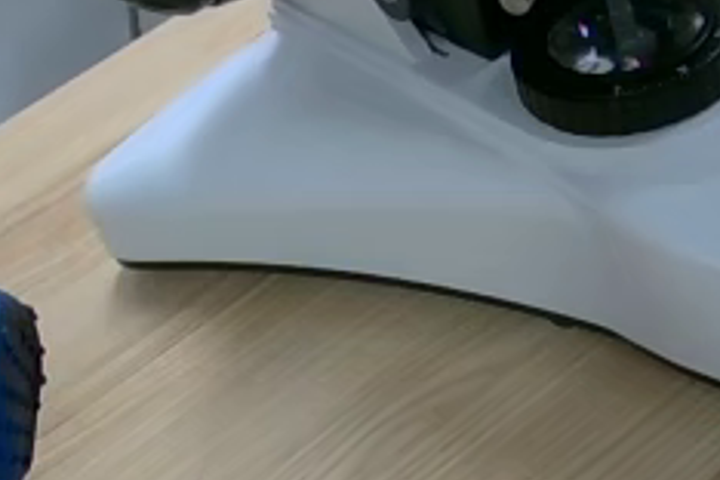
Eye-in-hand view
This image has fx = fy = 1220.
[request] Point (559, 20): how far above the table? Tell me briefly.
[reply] Measured up from the table, point (559, 20) is at 8.7 cm.
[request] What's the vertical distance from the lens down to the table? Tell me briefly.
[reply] The camera is 27.9 cm above the table.
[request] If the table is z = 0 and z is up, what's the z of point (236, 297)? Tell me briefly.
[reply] Measured up from the table, point (236, 297) is at 0.0 cm.
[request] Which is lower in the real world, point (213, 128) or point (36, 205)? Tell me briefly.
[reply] Of point (213, 128) and point (36, 205), point (36, 205) is lower.
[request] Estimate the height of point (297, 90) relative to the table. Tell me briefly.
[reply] Measured up from the table, point (297, 90) is at 6.2 cm.
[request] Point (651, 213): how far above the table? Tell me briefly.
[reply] Relative to the table, the height of point (651, 213) is 6.1 cm.
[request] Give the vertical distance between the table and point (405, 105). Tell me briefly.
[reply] Measured up from the table, point (405, 105) is at 6.5 cm.
